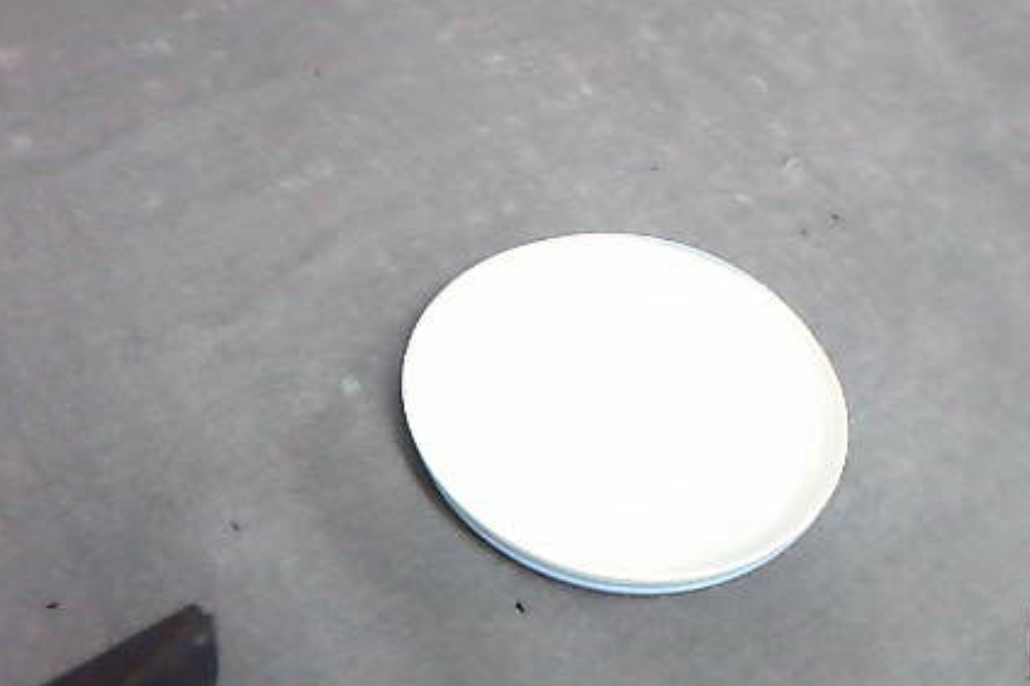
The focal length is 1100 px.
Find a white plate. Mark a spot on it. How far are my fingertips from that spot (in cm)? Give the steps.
Where the fingertips would meet: pixel (638, 631), depth ≈ 12.3 cm
White plate: pixel (624, 412), depth ≈ 52.2 cm
Ahead = object depth − fingertip depth = 52.2 − 12.3 = 39.9 cm
Right of the fingertips ≈ -0.4 cm
Down from the fingertips ≈ -0.7 cm
Distance = √(ahead² + right² + down²) = √(39.9² + (-0.4)² + (-0.7)²) = 39.9 cm
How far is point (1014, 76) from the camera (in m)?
0.734
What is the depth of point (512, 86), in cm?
65.9
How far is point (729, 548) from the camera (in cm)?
48.3
